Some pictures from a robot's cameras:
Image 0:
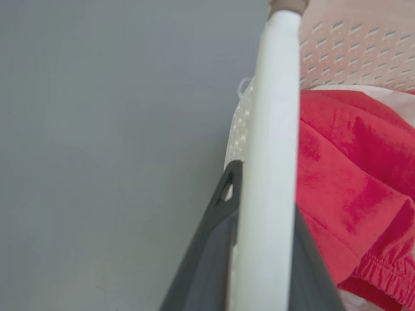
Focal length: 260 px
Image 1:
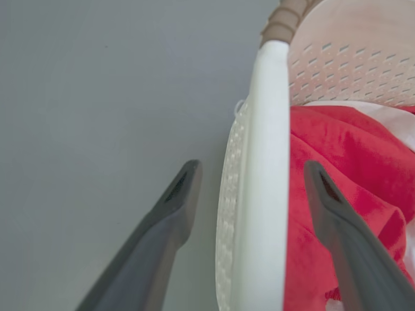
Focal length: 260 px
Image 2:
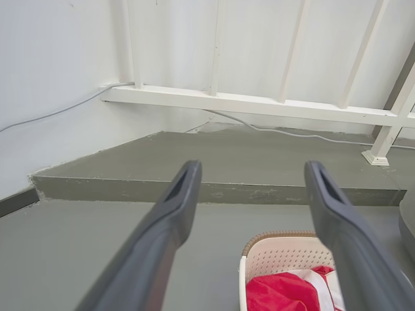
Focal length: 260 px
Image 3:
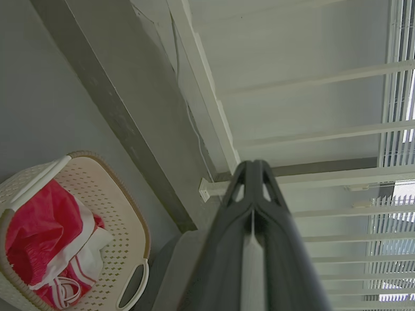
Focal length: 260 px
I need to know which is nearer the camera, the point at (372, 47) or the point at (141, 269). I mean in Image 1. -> The point at (141, 269) is nearer the lens.
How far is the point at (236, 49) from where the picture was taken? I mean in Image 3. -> Roughly 35.7 inches from the viewpoint.
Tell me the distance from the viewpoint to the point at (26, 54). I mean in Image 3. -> It's roughly 21.0 inches from the lens.
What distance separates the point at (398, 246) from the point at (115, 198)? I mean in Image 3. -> Close to 49.8 inches.
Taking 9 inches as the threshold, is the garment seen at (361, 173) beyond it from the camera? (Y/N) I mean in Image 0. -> N
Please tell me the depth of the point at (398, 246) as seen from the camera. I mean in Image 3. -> Somewhere near 43.4 inches.
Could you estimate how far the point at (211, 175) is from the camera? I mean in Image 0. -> Approximately 8.6 inches.
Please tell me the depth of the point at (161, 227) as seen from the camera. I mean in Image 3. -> The point at (161, 227) sits about 34.8 inches away.
